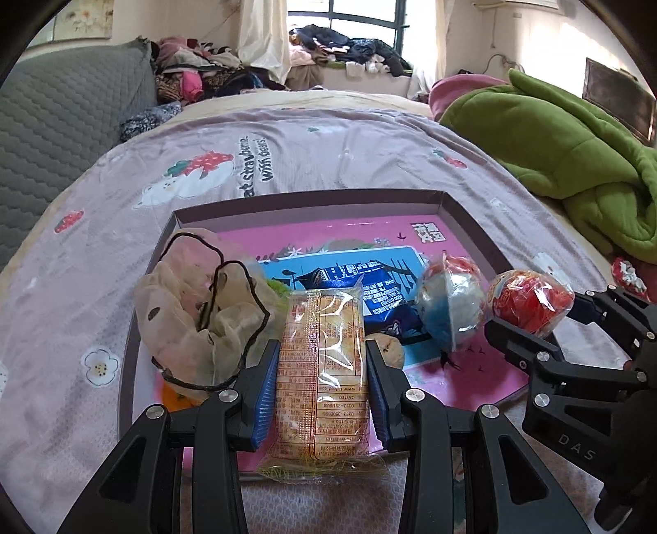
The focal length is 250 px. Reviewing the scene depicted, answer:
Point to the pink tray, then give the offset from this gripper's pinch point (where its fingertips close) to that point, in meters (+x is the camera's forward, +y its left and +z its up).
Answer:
[312, 203], offset (0.115, 0.011, 0.113)

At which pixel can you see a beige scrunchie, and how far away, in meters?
(197,312), 0.122 meters

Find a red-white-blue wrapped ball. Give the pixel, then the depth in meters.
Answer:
(450, 302), 0.138 meters

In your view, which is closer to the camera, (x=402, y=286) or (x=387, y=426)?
(x=387, y=426)

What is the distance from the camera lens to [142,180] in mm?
318

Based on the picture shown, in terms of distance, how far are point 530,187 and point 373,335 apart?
53.7 cm

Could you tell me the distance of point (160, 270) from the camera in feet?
0.402

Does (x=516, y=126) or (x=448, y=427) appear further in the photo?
(x=516, y=126)

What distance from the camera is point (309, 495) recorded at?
9.9cm

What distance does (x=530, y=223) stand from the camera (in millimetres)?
288

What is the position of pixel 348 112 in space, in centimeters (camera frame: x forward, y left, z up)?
(55.4, -6.4, 44.1)

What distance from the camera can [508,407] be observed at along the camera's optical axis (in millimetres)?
129

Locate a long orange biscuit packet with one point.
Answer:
[320,362]

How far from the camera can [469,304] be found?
136 mm

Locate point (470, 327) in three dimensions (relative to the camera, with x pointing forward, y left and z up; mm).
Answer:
(135, -90, -28)

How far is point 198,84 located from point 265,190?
4.850 ft

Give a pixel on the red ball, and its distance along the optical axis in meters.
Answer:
(530, 300), 0.111 meters

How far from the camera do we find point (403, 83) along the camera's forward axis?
2.009 metres

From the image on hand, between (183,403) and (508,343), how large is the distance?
17.5cm

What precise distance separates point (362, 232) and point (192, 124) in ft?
2.019

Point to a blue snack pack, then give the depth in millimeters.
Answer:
(382,294), 162 millimeters

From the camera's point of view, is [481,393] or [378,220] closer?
[481,393]

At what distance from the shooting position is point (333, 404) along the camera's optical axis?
0.300 feet
